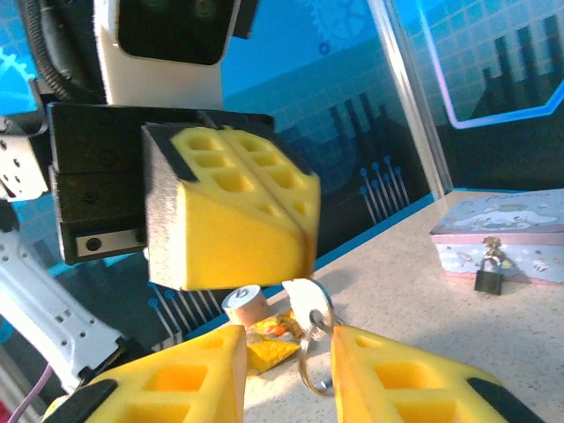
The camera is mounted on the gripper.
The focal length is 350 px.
In the real scene, the spot at pixel column 16, row 367 and the spot at pixel column 129, row 307 are separated by 21.8 centimeters, point to point.
The spot at pixel column 419, row 300 is at a depth of 50.5 centimeters.
The photo places the spot at pixel column 16, row 367 at a depth of 63.8 centimeters.
The camera depth at the spot at pixel column 184, row 244 is 9.7 centimeters.
The z-distance from the camera to the spot at pixel column 217, row 351 is 7.6 centimeters.
The camera sees the spot at pixel column 283, row 292 at a depth of 71.1 centimeters.
Going straight from the spot at pixel column 419, row 300 to the spot at pixel column 283, row 292 covers 28.8 centimeters.
